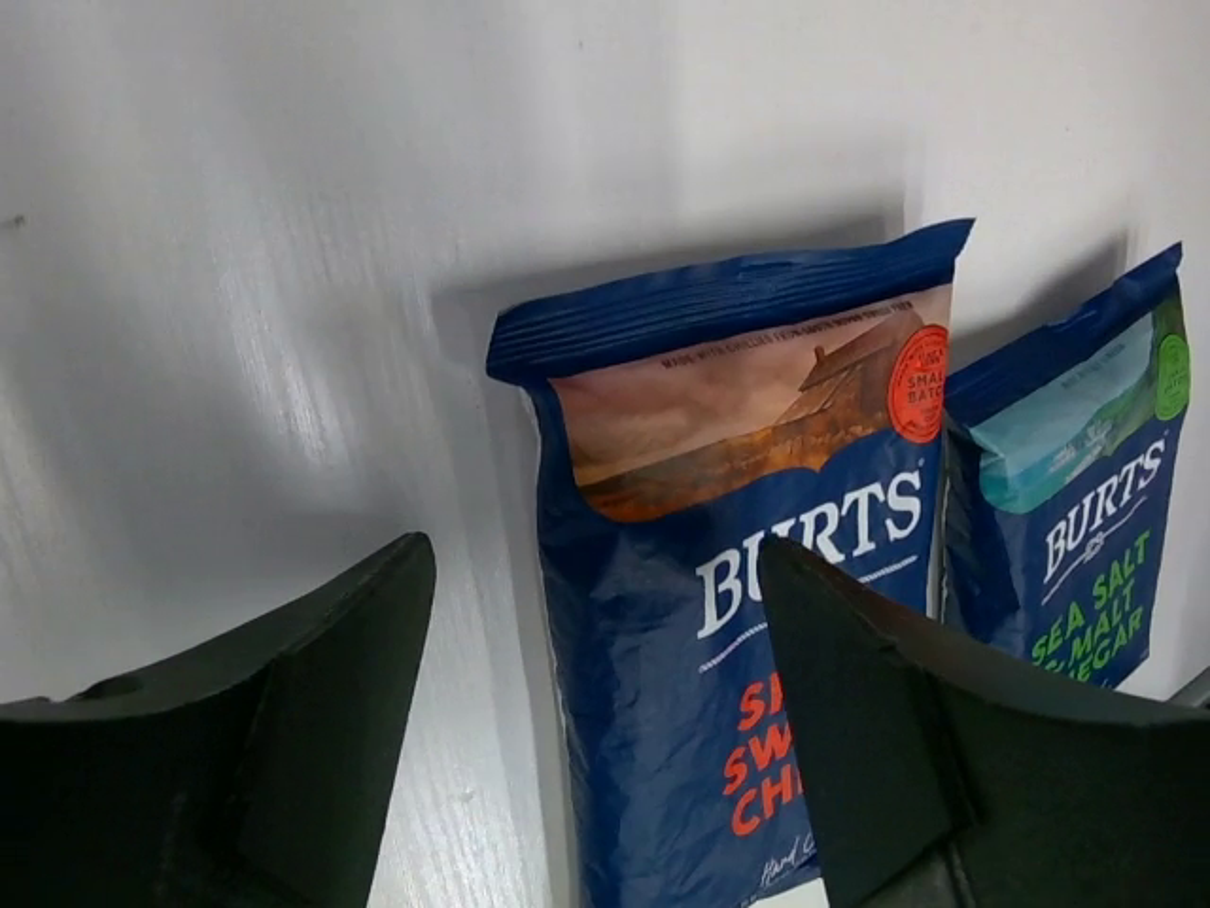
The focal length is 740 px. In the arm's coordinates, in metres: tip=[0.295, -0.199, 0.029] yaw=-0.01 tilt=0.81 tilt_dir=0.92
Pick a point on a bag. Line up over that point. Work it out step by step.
Bag: at (732, 401)
Going straight down, the gripper lands at: (598, 556)
Offset right in the picture ≈ 0.030 m
Offset up in the picture ≈ 0.030 m
Picture right, in the arm's axes = (cos(yaw), sin(yaw)) = (cos(-0.01), sin(-0.01)) = (1.000, -0.010)
Picture up, in the arm's axes = (-sin(yaw), cos(yaw)) = (0.010, 1.000)
Move = offset right · picture right + offset up · picture up = 0.030 · (1.000, -0.010) + 0.030 · (0.010, 1.000) = (0.030, 0.030) m
Target = tip + move = (0.295, -0.199) + (0.030, 0.030) = (0.325, -0.169) m
Length of the move = √(0.030² + 0.030²) = 0.042 m
Lined up before moving (within 0.02 m)? 0.042 ≥ 0.02, so no
